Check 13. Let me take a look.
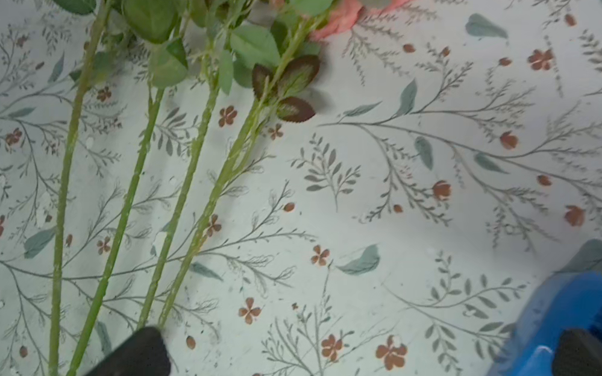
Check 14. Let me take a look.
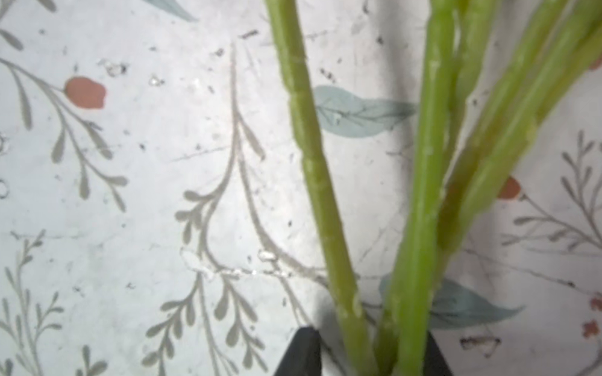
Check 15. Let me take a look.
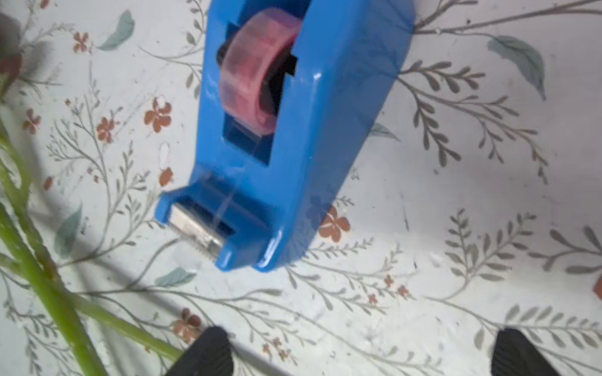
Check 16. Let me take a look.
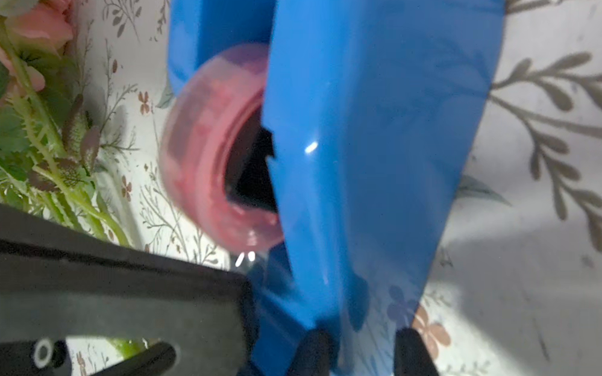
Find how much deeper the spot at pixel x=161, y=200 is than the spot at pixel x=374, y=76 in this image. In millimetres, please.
About 158 millimeters further away.
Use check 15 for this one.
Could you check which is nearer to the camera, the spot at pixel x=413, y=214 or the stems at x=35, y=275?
The spot at pixel x=413, y=214 sits closer.
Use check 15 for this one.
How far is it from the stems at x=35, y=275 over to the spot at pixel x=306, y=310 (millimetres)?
approx 134 millimeters
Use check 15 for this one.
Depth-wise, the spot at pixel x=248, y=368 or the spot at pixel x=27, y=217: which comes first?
Closer: the spot at pixel x=248, y=368
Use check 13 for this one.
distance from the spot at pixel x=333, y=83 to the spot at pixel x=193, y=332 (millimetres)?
That's roughly 186 millimeters.
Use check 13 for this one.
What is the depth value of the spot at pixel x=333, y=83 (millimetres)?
306 millimeters.
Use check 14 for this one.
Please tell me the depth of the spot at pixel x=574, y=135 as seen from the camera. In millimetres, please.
I'd say 77 millimeters.
